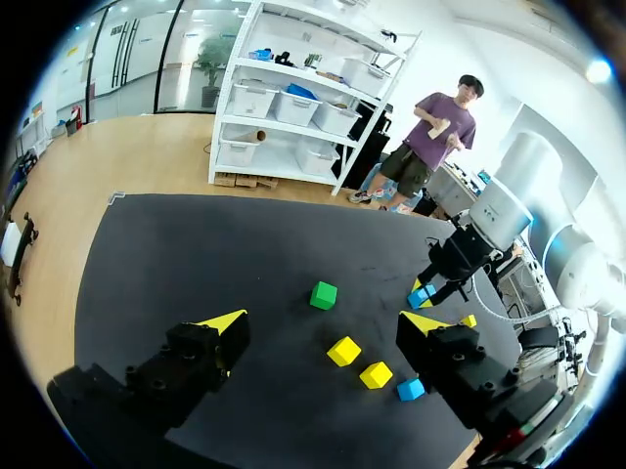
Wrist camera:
The depth of the green cube at [324, 294] is 0.294m.
Checking the spot at pixel [221, 176] against the spot at pixel [253, 206], the farther from the camera turns out to be the spot at pixel [221, 176].
The green cube at [324, 294] and the spot at pixel [203, 140] are 2.181m apart.
The distance from the camera to the spot at pixel [480, 154] comes out to 2.379m.
